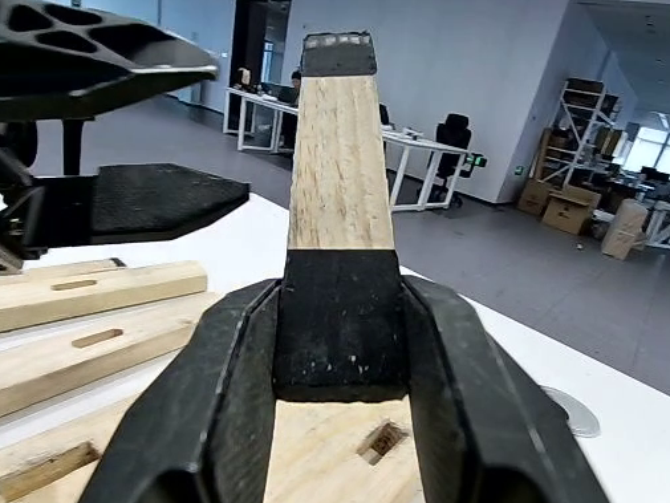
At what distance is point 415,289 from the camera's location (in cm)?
8.3

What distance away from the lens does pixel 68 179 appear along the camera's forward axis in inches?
5.60

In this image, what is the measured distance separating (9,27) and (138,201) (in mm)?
55

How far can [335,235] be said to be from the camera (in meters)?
0.104

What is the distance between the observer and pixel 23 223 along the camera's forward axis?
0.128m

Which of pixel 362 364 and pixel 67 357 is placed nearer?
pixel 362 364

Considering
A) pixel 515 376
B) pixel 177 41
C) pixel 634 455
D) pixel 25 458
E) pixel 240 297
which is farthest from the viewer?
pixel 634 455

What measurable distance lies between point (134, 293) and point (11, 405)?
127 mm

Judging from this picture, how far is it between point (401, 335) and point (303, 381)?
2.3 centimetres

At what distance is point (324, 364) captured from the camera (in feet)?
0.274

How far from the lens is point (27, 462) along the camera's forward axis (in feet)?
0.568

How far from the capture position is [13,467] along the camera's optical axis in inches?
6.66

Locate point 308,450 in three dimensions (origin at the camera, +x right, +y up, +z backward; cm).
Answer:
(-1.4, -10.6, -21.1)

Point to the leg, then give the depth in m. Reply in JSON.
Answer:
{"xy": [340, 159], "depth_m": 0.121}

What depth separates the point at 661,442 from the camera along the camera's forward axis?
1.032 ft

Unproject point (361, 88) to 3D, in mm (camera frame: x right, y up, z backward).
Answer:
(9, 54, -136)
